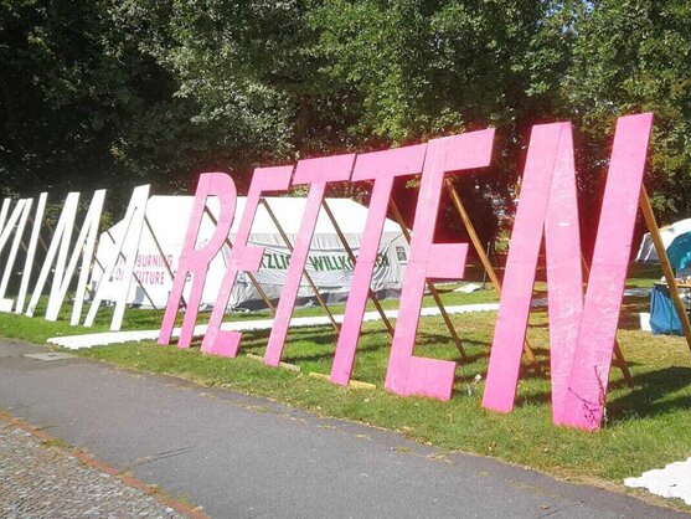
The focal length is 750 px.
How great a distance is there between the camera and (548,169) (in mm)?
6928

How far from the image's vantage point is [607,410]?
6630mm

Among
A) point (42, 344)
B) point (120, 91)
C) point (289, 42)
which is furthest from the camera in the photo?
point (120, 91)

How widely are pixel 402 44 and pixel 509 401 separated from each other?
8.37m

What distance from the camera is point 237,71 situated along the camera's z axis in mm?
22192

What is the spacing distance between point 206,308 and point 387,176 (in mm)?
10136

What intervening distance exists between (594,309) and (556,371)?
0.62 metres

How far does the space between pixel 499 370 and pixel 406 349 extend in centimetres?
122

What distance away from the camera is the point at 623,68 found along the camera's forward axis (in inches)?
427

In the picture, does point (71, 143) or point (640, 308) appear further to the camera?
point (71, 143)

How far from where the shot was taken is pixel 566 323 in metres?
6.41

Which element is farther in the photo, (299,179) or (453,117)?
(453,117)

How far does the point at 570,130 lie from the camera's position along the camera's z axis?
6.88 meters

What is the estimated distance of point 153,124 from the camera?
25104 mm

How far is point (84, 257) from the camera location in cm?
1538

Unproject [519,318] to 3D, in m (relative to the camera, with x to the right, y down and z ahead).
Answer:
(1.58, 0.54, 6.79)

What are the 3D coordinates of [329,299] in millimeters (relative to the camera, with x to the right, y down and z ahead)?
(-402, 1037, 19466)

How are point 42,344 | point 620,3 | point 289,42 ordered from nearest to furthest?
point 620,3, point 42,344, point 289,42

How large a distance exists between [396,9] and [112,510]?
1068 centimetres

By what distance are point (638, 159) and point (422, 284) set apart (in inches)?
98.5

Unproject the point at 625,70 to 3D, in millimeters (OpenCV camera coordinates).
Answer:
(4153, -2804, 10918)

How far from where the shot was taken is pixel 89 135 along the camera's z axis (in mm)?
28229

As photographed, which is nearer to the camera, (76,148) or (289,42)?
(289,42)
